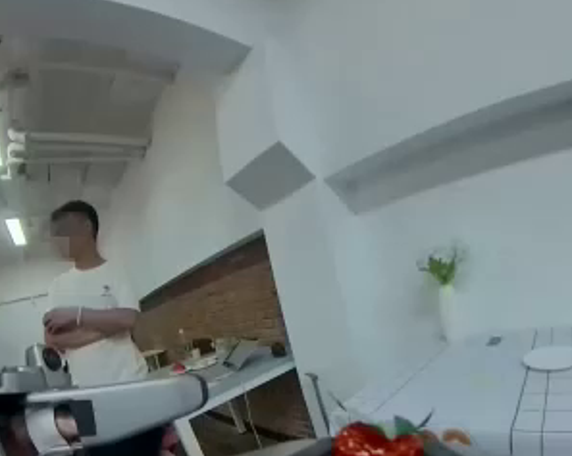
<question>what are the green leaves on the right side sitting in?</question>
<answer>The green leaves are in a pale, slim vase.</answer>
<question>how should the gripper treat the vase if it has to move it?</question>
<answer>Grip gently, keep it upright</answer>
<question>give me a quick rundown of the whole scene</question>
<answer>It's a white-walled room seen at a tilt, with a white tiled surface on the right and a red object with some green at the bottom edge. On the left a person in a white T-shirt stands with arms folded near some robotic-looking equipment. Behind them there's a brick-patterned area and a counter with assorted items on it.</answer>
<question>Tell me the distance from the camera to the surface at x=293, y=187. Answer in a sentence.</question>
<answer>The surface at x=293, y=187 lies at roughly 50.2 inches from the camera.</answer>
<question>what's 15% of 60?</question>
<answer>9</answer>
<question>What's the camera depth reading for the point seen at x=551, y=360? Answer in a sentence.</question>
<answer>The scene depth at the point seen at x=551, y=360 is 17.0 inches.</answer>
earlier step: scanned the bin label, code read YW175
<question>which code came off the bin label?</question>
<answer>YW175</answer>
